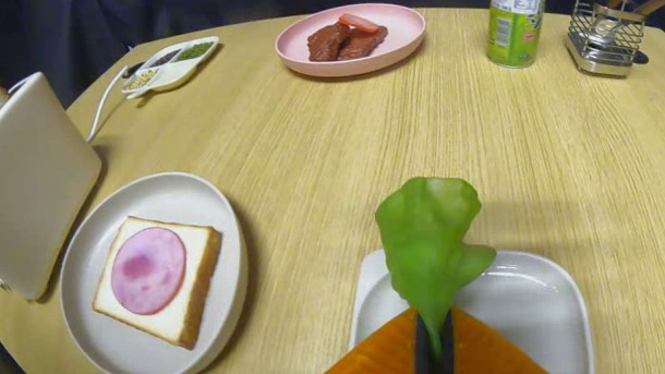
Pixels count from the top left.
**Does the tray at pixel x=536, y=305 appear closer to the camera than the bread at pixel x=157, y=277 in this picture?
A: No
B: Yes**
B

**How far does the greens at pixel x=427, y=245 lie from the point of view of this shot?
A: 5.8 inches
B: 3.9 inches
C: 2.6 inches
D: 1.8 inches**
A

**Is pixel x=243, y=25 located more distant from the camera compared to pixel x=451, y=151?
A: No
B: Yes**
B

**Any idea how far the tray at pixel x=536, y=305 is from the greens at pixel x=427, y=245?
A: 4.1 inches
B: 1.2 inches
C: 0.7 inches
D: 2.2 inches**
A

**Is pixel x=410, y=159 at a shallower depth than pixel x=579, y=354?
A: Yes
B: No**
B

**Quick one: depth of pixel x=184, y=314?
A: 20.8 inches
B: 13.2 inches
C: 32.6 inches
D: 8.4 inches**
D

